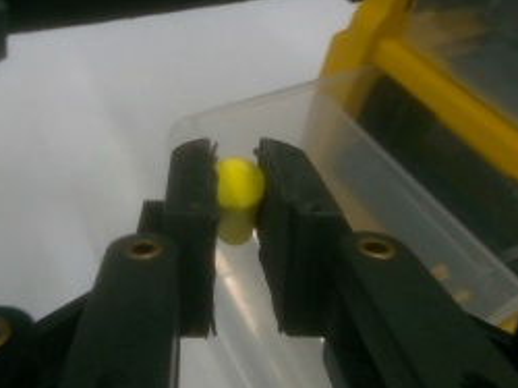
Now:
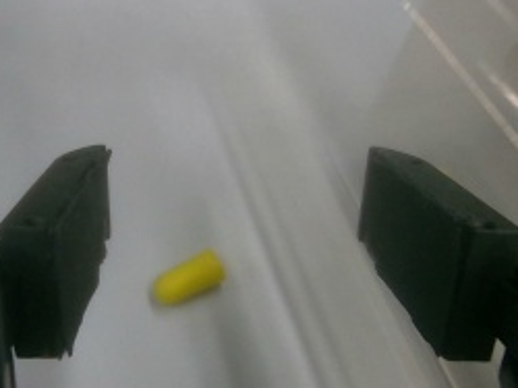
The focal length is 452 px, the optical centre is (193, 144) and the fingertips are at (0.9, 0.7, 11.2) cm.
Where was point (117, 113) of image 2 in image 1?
[8, 236]
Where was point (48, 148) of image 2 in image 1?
out of view
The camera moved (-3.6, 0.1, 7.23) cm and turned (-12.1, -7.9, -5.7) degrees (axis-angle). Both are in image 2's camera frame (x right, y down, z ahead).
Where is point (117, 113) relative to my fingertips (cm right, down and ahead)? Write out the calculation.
In image 1: (8, 236)
Lens distortion: small
Without the rotation = (8, 236) rotated by (12.1, 7.9, 5.7) degrees = (77, 123)
Parallax in x = 77 − 117 = -40 px
Pixels from centre = 77 − 193 = -116 px
Depth = (focal length × move right − pixels from centre × move ahead) / parallax = (452 × (-3.6) − (-116) × 7.23) / (-40) = (-1627.2 − (-838.68)) / (-40) = -788.52 / (-40) = 19.7 cm
Right of the camera = (x − centre x) × depth / focal length = (117 − 193) × 19.7 / 452 = -3.3 cm
Down from the camera = (y − centre y) × depth / focal length = (113 − 144) × 19.7 / 452 = -1.4 cm
Offset = (right, down, depth) − fingertips = (-3.3, -1.4, 19.7) − (0.9, 0.7, 11.2) = (-4.2, -2.1, 8.5) cm
Between the fingers? no
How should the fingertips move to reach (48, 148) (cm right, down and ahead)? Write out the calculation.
In image 1: out of view, so can't triangulate
Depth ≈ 18.8 cm
Right of the camera = (x − centre x) × depth / focal length = (48 − 193) × 18.8 / 452 = -6.0 cm
Down from the camera = (y − centre y) × depth / focal length = (148 − 144) × 18.8 / 452 = 0.2 cm
Offset = (right, down, depth) − fingertips = (-6.0, 0.2, 18.8) − (0.9, 0.7, 11.2) = (-6.9, -0.5, 7.6) cm
Between the fingers? no
